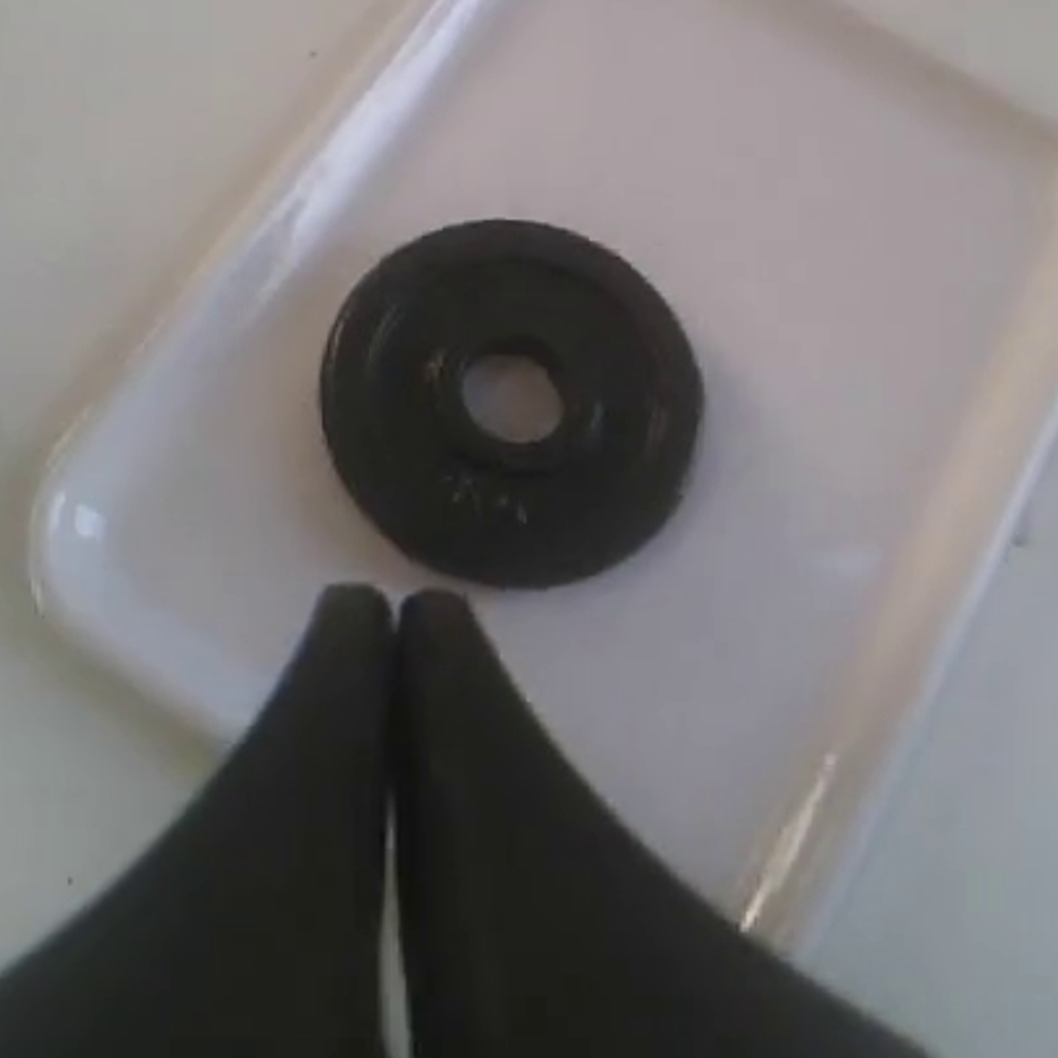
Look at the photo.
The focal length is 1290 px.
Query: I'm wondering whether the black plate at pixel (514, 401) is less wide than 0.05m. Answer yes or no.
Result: no
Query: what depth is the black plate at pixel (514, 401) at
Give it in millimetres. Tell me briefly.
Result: From where the picture was taken, the black plate at pixel (514, 401) is about 318mm away.
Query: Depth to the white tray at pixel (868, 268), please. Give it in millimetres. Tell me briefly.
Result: The white tray at pixel (868, 268) sits 342mm from the camera.
